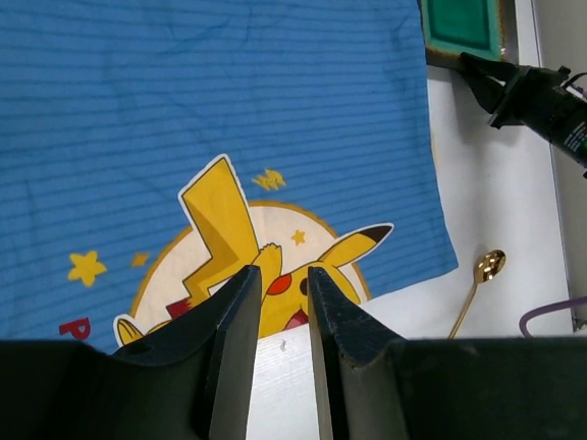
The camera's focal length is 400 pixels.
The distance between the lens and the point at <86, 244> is 0.31 metres.
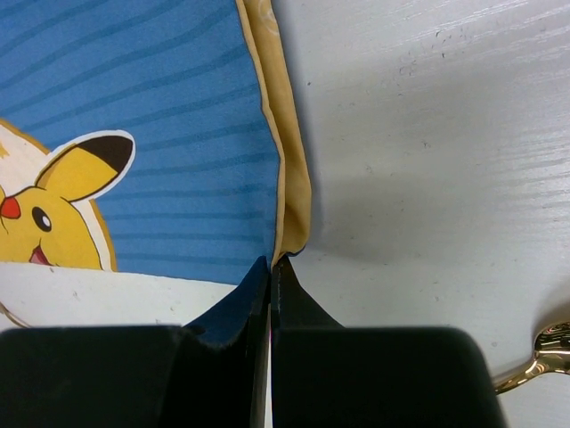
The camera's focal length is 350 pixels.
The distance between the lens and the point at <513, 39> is 0.09 metres.
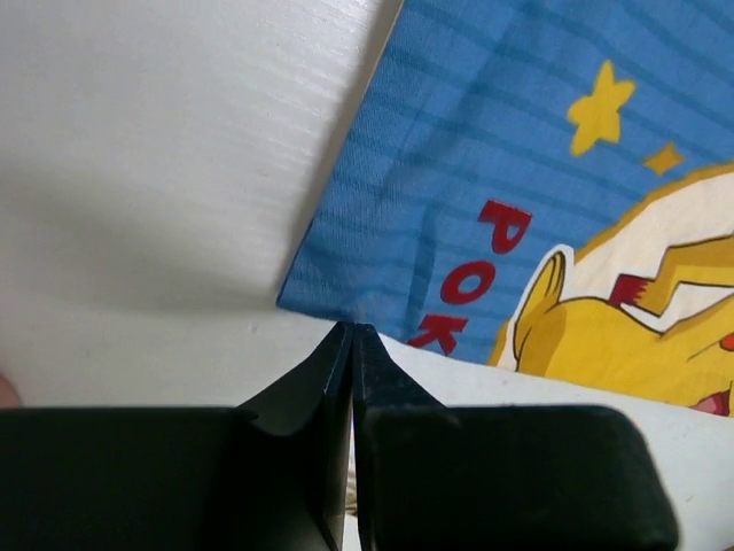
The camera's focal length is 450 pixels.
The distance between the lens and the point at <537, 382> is 0.21 metres.
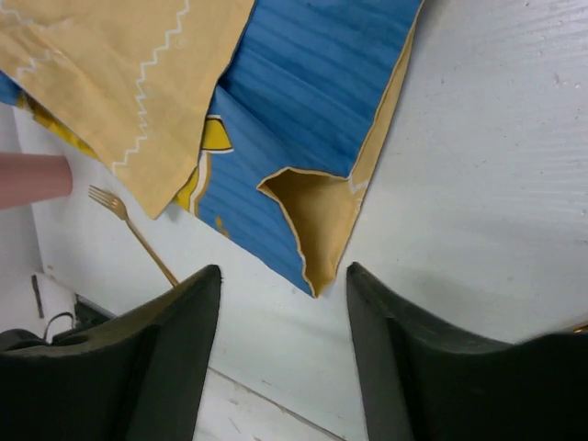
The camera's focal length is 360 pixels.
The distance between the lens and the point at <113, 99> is 0.36 metres.
